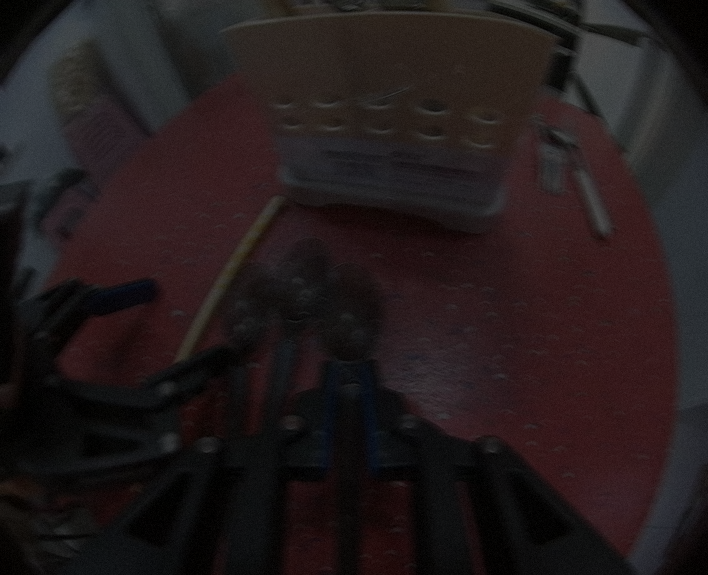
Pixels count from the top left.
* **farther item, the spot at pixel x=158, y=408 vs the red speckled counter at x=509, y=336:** the red speckled counter at x=509, y=336
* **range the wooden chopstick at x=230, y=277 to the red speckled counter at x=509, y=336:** 0.168 m
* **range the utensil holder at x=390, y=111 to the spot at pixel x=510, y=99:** 0.055 m
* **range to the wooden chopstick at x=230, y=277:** 0.160 m
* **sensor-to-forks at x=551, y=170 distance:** 0.164 m
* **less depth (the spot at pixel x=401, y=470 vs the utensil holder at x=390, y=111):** the spot at pixel x=401, y=470
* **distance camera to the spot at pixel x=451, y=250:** 0.154 m
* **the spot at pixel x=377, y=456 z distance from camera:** 0.069 m
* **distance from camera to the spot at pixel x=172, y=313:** 0.161 m
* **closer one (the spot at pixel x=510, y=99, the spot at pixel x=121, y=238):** the spot at pixel x=510, y=99
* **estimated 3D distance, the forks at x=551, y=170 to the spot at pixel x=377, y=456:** 0.250 m
